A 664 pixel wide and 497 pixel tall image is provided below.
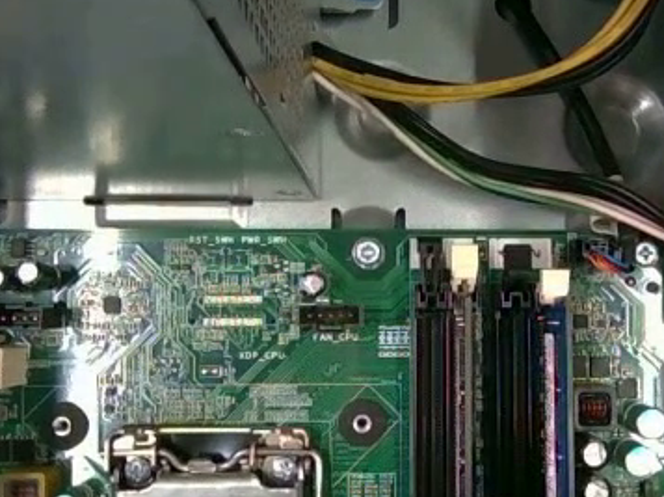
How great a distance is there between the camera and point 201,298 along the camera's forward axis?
7.61 inches

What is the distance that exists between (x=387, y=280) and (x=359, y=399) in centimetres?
3.1

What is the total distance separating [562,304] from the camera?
0.543 ft

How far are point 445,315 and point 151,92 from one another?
0.103 metres

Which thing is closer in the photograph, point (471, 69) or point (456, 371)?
point (456, 371)

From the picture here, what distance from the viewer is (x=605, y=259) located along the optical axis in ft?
0.581

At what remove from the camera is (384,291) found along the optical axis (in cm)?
19.0

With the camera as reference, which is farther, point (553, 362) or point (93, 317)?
point (93, 317)

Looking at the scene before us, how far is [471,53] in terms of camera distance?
205 mm

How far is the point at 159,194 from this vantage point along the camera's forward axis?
0.198 metres

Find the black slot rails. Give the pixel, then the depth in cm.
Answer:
(443, 384), 18.2 cm

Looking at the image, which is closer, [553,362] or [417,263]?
[553,362]

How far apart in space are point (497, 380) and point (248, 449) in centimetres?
6.4

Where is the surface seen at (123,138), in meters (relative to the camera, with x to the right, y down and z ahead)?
(-0.036, -0.019, 0.135)

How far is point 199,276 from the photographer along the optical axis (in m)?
0.194

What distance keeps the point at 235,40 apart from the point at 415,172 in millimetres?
116

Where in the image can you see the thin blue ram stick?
[558, 443]

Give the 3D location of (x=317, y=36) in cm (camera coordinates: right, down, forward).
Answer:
(-0.3, -5.5, 19.4)

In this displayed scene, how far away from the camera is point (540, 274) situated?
0.172 metres
